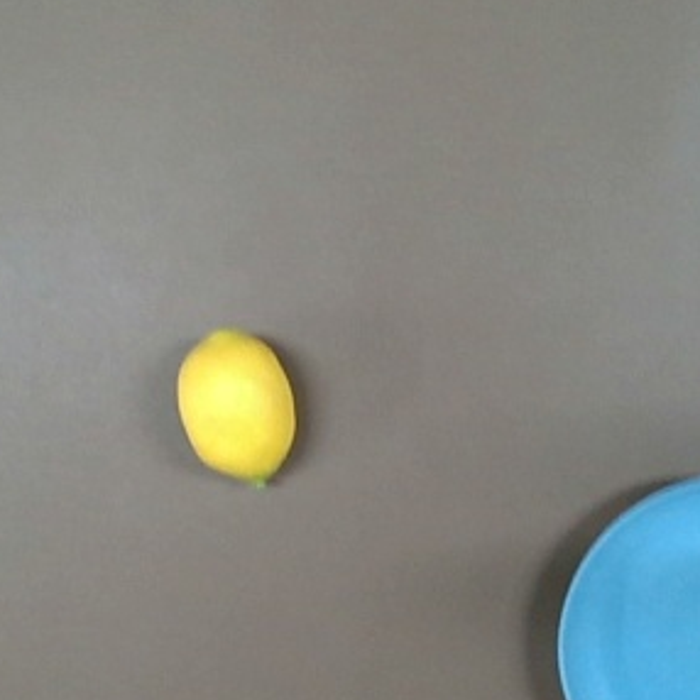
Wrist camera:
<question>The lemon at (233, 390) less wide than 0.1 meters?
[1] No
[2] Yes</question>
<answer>2</answer>
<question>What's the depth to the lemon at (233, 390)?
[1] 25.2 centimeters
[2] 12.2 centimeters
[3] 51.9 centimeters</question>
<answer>3</answer>
